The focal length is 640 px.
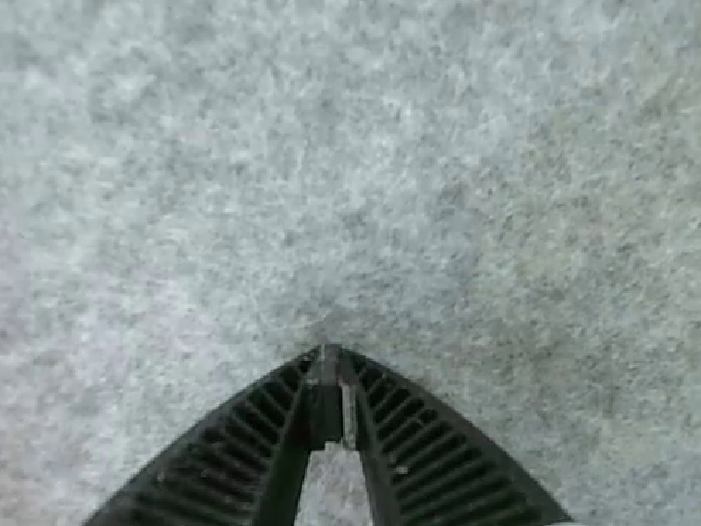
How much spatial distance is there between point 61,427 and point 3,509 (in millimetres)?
26

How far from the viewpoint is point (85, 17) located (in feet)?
0.45

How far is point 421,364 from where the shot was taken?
6.09 inches

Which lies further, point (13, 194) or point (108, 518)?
point (13, 194)

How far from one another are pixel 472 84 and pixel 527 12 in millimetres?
19

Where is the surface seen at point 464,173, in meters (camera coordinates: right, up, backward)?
(0.026, 0.021, -0.146)

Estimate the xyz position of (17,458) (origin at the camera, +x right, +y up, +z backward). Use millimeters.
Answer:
(-79, -46, -155)

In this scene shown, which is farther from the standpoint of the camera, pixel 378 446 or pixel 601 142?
pixel 601 142

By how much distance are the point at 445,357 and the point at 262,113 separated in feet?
0.23

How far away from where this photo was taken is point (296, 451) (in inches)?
4.37

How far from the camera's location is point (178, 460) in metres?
0.10

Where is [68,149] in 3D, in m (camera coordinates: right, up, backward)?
(-0.061, 0.024, -0.141)

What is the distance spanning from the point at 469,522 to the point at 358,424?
3.5 cm

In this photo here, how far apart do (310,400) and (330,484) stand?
0.167 ft

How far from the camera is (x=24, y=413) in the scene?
6.02 inches

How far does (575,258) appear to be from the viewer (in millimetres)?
151

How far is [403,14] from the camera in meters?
0.14

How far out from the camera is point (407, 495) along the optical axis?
0.09m

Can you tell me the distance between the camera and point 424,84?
141 mm

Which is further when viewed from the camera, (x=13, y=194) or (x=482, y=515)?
(x=13, y=194)

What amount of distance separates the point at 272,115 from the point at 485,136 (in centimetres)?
4.8
